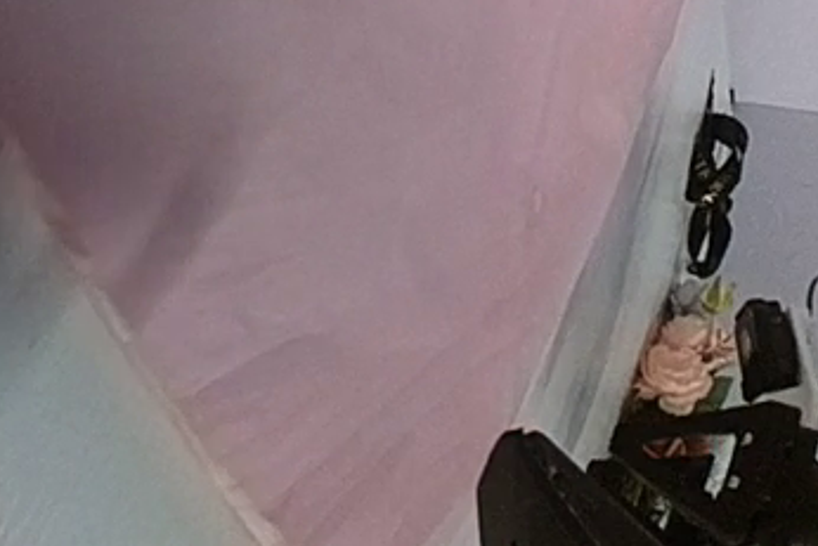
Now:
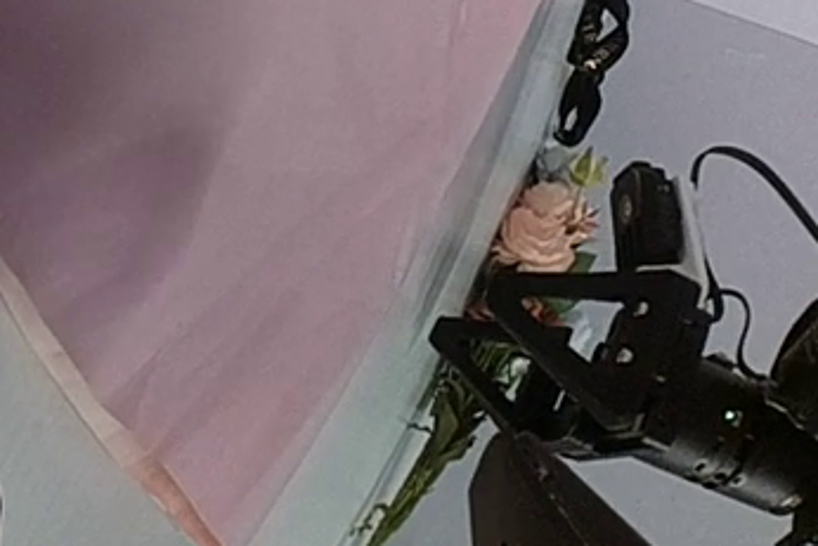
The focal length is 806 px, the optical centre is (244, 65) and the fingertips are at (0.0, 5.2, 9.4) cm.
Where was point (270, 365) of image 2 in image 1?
[391, 499]
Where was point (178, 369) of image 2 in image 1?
[314, 500]
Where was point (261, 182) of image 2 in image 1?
[362, 364]
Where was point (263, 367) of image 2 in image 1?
[385, 501]
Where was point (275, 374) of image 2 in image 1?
[396, 507]
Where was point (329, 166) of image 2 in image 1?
[423, 344]
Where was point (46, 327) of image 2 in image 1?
[214, 456]
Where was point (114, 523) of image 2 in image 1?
out of view
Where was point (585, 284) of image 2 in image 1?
[696, 423]
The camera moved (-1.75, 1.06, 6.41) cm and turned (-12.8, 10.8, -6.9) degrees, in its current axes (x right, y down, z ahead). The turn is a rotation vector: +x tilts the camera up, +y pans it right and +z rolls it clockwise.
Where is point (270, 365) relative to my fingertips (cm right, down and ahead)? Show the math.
Same point in image 1: (391, 499)
Lens distortion: too large to triangulate
Depth ≈ 18.2 cm
Right of the camera ≈ 0.6 cm
Down from the camera ≈ 7.1 cm
From the fingertips = (right, down, depth) - fingertips = (0.6, 7.1, 18.2) - (0.0, 5.2, 9.4) = (0.6, 1.9, 8.8) cm
Would the fingertips close on that exact spot? no
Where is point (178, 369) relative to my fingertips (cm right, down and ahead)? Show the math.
Same point in image 1: (314, 500)
Lens distortion: too large to triangulate
Depth ≈ 14.3 cm
Right of the camera ≈ -1.2 cm
Down from the camera ≈ 5.7 cm
From the fingertips = (right, down, depth) - fingertips = (-1.2, 5.7, 14.3) - (0.0, 5.2, 9.4) = (-1.2, 0.5, 4.9) cm
Would the fingertips close on that exact spot? no
